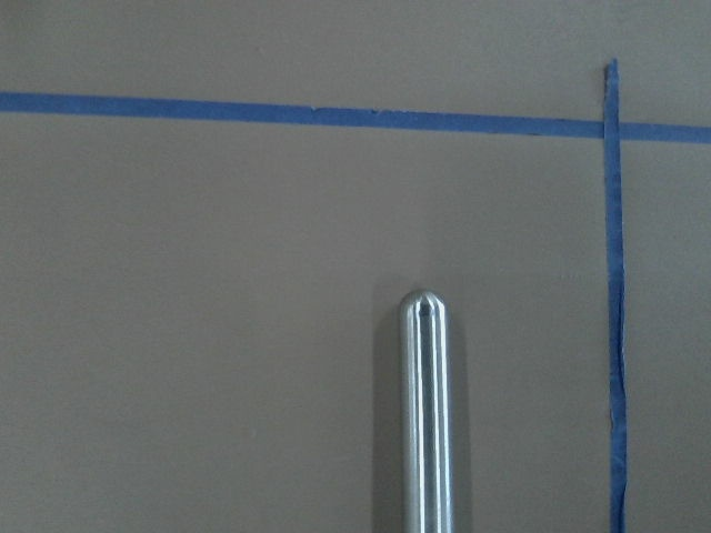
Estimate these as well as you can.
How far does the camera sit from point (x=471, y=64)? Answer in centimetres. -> 27.6 centimeters
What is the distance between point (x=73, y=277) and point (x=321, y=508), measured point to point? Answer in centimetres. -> 16.2 centimeters
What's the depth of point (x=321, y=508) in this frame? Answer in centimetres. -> 25.3 centimeters
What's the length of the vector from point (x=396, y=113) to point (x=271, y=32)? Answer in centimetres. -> 7.5 centimeters
